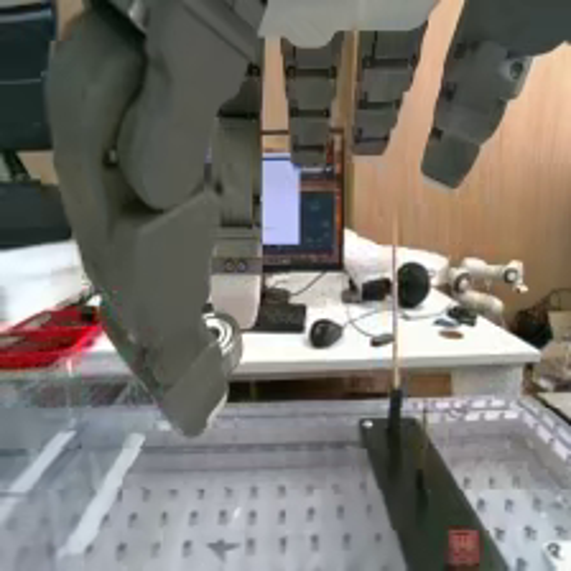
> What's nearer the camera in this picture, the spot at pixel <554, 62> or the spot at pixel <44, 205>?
the spot at pixel <44, 205>
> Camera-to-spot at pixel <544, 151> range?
2580mm
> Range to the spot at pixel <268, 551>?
259mm
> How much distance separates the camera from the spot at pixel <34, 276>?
1038mm
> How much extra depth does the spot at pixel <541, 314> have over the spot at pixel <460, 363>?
1877mm
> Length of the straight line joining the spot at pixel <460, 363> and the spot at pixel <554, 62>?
2717mm
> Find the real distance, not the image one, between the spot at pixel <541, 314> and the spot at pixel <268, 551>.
3042mm
